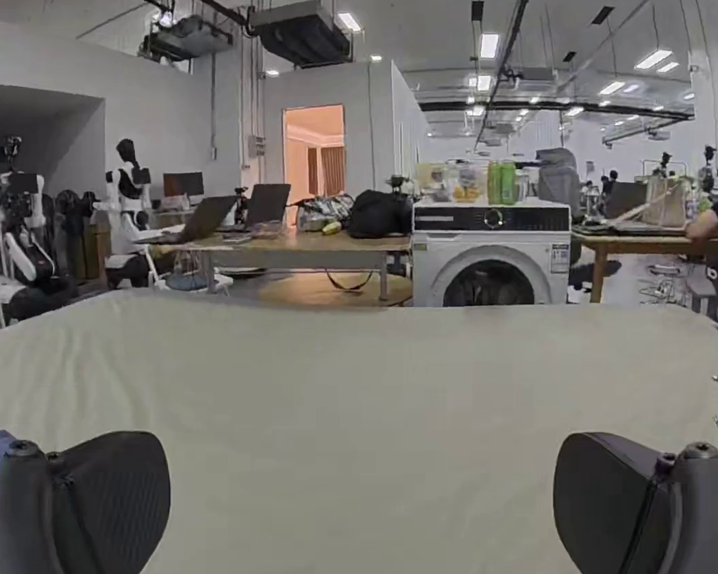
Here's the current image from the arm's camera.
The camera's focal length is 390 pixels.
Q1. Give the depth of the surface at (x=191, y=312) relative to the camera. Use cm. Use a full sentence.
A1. The estimated depth of the surface at (x=191, y=312) from the camera is 109.3 centimeters.

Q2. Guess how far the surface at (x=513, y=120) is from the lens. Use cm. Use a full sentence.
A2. Seen from the camera, the surface at (x=513, y=120) lies at a depth of 745.5 centimeters.

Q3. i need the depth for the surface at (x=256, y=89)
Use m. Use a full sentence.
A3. In camera coordinates, the surface at (x=256, y=89) has a depth of 6.002 meters.

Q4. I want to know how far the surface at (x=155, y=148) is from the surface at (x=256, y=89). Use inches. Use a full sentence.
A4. The vector from the surface at (x=155, y=148) to the surface at (x=256, y=89) has a length of 85.1 inches.

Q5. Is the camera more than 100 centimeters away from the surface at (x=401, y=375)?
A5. No.

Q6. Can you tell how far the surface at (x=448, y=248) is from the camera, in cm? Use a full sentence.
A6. The surface at (x=448, y=248) appears at a camera distance of 137.2 centimeters.

